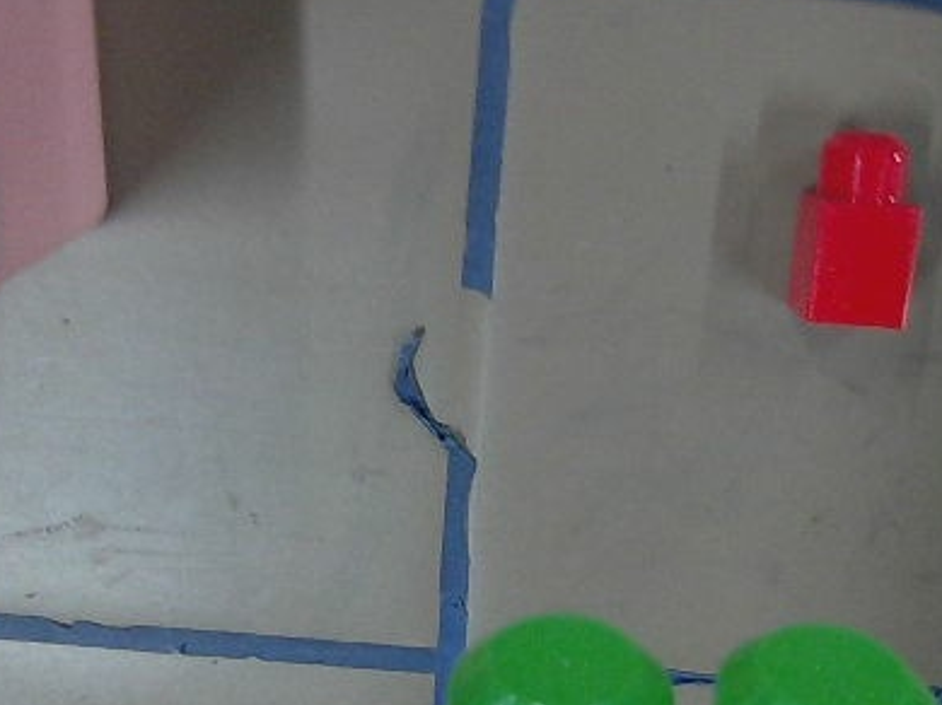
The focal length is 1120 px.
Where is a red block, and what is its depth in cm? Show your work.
Location: (861, 228)
Edges: (847, 323), (869, 134)
Size in pixels = √((869 − 847)² + (323 − 134)²) = 190 px
True size ≈ 5.7 cm
Depth = focal length × true size ÷ size in pixels = 1120 × 5.7 ÷ 190 = 33.6 cm
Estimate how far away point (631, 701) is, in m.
0.13
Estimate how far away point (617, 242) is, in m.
0.36
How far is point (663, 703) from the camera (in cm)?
13.3
